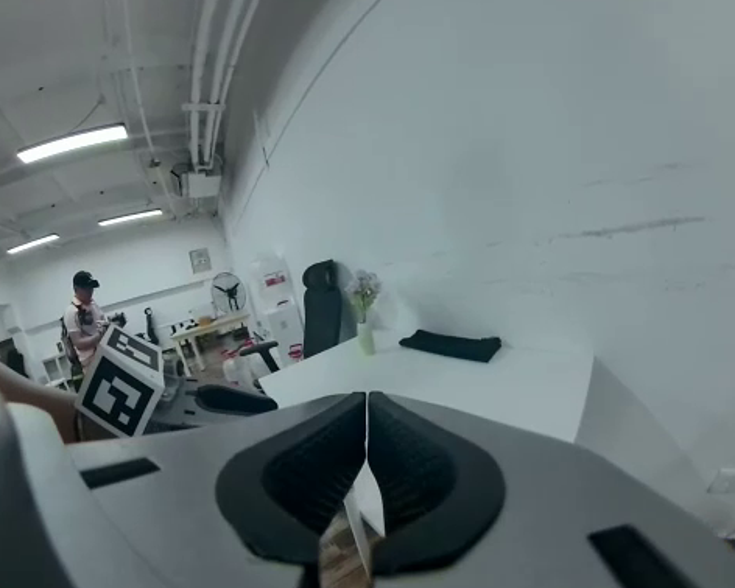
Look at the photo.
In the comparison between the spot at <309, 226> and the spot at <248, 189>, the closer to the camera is the spot at <309, 226>.
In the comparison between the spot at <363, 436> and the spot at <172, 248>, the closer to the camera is the spot at <363, 436>.
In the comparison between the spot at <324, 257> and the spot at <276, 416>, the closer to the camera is the spot at <276, 416>.
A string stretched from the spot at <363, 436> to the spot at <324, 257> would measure 1.39 meters.
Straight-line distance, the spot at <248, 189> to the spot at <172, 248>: 3.60 meters.
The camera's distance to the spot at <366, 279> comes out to 0.84 meters.
